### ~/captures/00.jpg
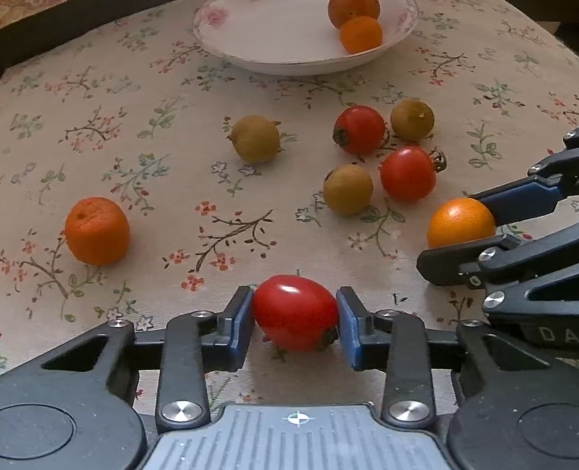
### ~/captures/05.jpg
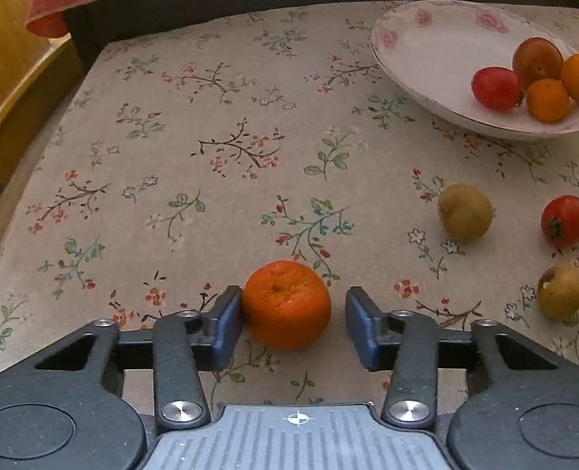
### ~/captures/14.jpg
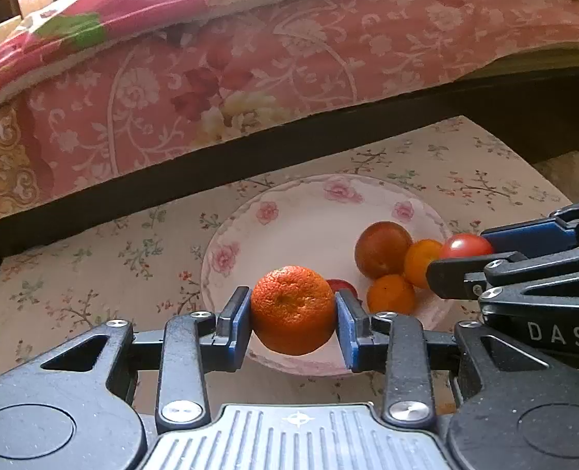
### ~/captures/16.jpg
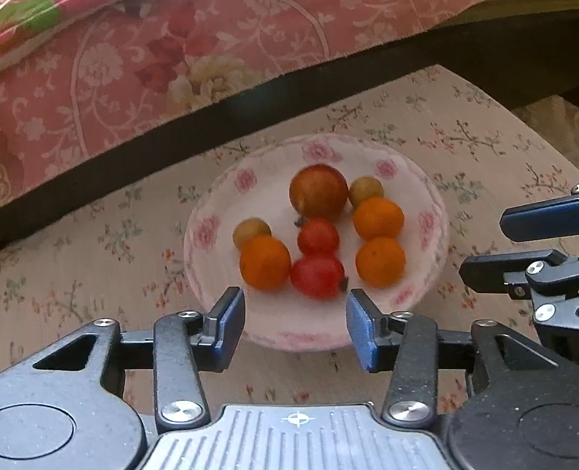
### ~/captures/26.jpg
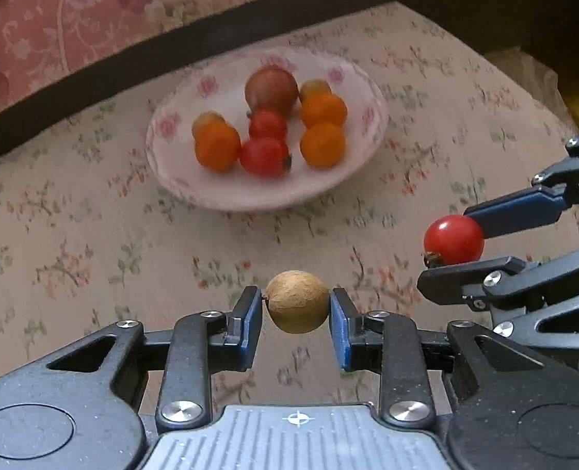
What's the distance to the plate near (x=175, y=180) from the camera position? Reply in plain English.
Roughly 25.3 centimetres.
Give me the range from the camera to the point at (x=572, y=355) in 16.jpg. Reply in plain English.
Looks like 8.9 centimetres.
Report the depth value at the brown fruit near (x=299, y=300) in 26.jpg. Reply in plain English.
Estimated at 14.9 centimetres.
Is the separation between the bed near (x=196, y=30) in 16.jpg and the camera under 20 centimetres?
no
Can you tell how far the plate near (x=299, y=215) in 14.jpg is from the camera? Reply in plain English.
Close to 32.8 centimetres.
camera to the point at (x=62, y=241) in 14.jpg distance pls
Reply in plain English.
About 36.5 centimetres.
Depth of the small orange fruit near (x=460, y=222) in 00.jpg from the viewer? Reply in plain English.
Estimated at 15.7 centimetres.
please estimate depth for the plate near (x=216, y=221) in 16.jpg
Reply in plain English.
29.1 centimetres, roughly.
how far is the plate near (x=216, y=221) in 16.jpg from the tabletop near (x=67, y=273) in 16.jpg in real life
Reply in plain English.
Roughly 15.4 centimetres in a straight line.
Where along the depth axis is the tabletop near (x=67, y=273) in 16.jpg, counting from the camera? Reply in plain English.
It's about 30.8 centimetres away.
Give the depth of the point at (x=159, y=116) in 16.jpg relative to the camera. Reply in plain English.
32.5 centimetres.
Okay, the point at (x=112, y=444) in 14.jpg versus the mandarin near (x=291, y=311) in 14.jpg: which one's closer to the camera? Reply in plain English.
Looks like the point at (x=112, y=444) in 14.jpg.
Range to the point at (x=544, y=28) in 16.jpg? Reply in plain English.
I'd estimate 40.6 centimetres.
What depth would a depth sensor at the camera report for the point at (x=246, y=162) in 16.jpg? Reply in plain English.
The camera is 31.0 centimetres from the point at (x=246, y=162) in 16.jpg.
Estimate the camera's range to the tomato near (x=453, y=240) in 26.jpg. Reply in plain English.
16.4 centimetres from the camera.
